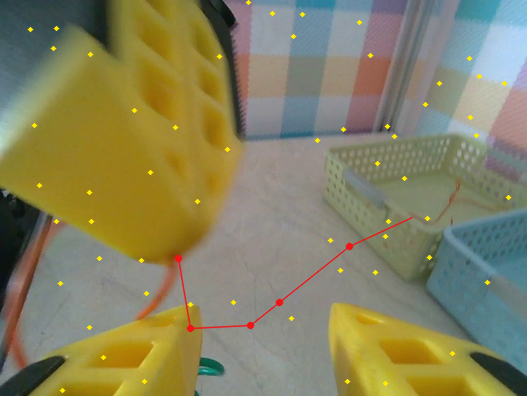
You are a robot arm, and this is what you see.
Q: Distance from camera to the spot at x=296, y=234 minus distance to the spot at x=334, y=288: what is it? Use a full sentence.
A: The distance from the camera to the spot at x=296, y=234 minus the distance to the spot at x=334, y=288 comes out to 7.6 cm.
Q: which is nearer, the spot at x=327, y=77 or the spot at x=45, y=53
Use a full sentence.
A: Comparing the spot at x=327, y=77 and the spot at x=45, y=53, the smaller distance from the camera belongs to the spot at x=45, y=53.
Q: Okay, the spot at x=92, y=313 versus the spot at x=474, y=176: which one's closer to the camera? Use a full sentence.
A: Between the spot at x=92, y=313 and the spot at x=474, y=176, the one that comes first in depth is the spot at x=92, y=313.
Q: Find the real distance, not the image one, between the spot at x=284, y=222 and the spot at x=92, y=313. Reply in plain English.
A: Straight-line distance, the spot at x=284, y=222 to the spot at x=92, y=313: 25.8 cm.
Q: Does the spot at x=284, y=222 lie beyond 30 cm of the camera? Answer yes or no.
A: yes
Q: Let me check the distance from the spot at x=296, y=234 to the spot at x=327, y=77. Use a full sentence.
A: The estimated distance from the spot at x=327, y=77 to the spot at x=296, y=234 is 45.0 cm.
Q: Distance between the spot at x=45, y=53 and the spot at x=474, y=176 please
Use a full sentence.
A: The distance of the spot at x=45, y=53 from the spot at x=474, y=176 is about 64.6 cm.
